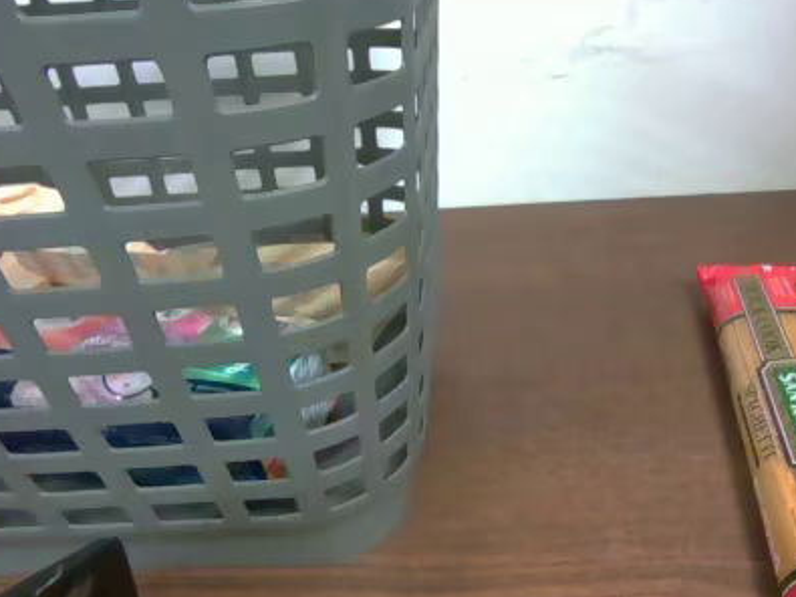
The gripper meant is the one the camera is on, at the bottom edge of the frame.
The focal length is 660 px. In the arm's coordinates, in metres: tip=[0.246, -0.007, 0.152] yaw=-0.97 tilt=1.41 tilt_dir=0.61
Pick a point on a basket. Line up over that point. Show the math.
Basket: at (140, 146)
Where the gripper would land: below the image
Error right in the image ≈ -0.083 m
Error up in the image ≈ 0.098 m
Image right, in the arm's axes = (cos(yaw), sin(yaw)) = (cos(-0.97), sin(-0.97)) = (0.565, -0.825)
Image up, in the arm's axes = (-sin(yaw), cos(yaw)) = (0.825, 0.565)
Move = error right × image right + error up × image up = -0.083 × (0.565, -0.825) + 0.098 × (0.825, 0.565) = (0.034, 0.124) m
Target = tip + move = (0.246, -0.007) + (0.034, 0.124) = (0.280, 0.117) m
Distance to move = √(0.034² + 0.124²) = 0.129 m
Lined up before the move (within 0.02 m)? 0.129 ≥ 0.02, so no
